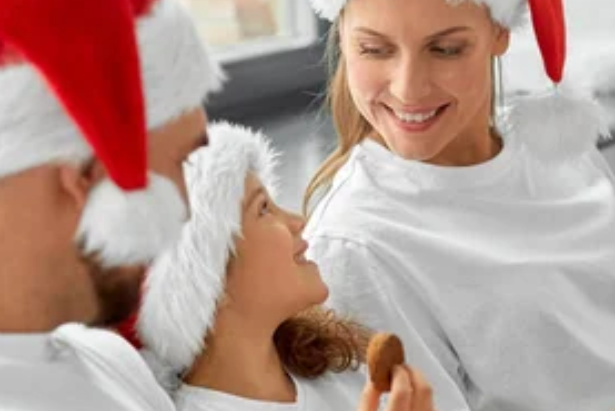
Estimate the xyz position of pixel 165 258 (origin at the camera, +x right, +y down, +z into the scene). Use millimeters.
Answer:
(-134, 51, 1552)

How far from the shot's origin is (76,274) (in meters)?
1.19

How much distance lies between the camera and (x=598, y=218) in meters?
2.01

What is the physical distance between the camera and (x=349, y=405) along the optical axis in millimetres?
1674

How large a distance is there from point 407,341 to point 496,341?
0.14 metres

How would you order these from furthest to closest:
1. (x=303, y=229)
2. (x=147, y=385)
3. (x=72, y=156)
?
(x=303, y=229) > (x=147, y=385) > (x=72, y=156)

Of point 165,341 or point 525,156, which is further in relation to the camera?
point 525,156

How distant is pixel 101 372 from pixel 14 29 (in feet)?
1.05

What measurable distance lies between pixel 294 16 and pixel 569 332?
171 centimetres

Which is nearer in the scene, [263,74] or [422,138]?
[422,138]

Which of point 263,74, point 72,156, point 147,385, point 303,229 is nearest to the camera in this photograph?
point 72,156

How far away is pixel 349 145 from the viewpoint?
6.55ft

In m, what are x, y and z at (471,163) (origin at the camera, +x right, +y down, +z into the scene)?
(0.20, -0.05, 1.97)

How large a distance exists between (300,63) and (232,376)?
1752mm

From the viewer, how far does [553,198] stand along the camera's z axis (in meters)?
2.01

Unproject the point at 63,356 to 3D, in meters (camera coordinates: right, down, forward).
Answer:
(-0.19, 0.12, 1.26)

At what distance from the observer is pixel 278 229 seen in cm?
160

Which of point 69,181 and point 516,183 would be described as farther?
point 516,183

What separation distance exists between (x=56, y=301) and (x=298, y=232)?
482 mm

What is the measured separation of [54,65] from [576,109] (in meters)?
1.08

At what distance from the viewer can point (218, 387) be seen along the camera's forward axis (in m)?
1.59

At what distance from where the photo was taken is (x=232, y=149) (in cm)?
160

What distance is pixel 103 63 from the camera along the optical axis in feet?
3.74
